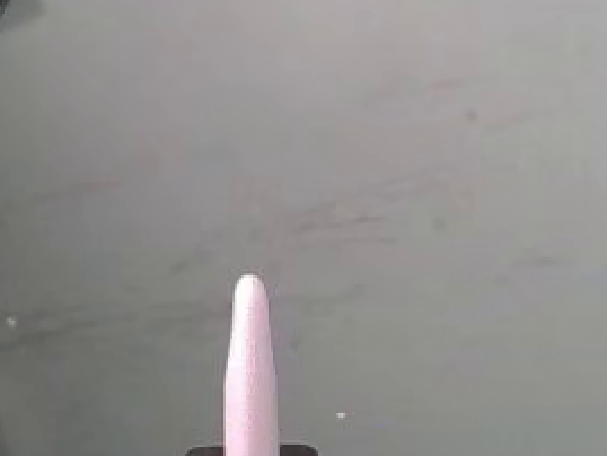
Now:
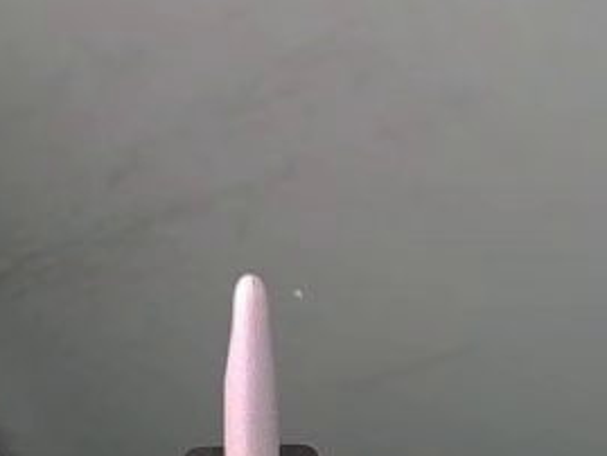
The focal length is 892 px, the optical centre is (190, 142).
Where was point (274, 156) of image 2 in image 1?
[341, 279]
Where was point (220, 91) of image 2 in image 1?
[299, 206]
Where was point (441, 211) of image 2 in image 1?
[500, 366]
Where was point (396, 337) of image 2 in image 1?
out of view
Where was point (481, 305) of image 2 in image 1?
out of view
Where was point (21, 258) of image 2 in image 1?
[71, 322]
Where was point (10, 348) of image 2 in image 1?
[42, 406]
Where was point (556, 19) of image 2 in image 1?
out of view
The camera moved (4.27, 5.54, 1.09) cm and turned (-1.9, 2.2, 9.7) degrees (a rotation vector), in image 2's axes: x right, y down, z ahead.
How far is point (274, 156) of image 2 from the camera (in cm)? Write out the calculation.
Same point in image 1: (341, 279)
Lens distortion: small
Corrected for the turn = (341, 279) rotated by (1.9, -2.2, -9.7) degrees = (324, 224)
Parallax in y = 224 - 156 = 68 px
Pixels from centre = 224 - 142 = 82 px
Depth = (focal length × move down - pixels from centre × move ahead) / parallax = (892 × 5.54 - 82 × 1.09) / 68 = (4941.68 - 89.38) / 68 = 4852.3 / 68 = 71.4 cm
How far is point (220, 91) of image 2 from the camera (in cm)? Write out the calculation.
Same point in image 1: (299, 206)
Lens distortion: small
Corrected for the turn = (299, 206) rotated by (1.9, -2.2, -9.7) degrees = (271, 160)
Parallax in y = 160 - 91 = 69 px
Pixels from centre = 160 - 142 = 18 px
Depth = (focal length × move down - pixels from centre × move ahead) / parallax = (892 × 5.54 - 18 × 1.09) / 69 = (4941.68 - 19.62) / 69 = 4922.06 / 69 = 71.3 cm
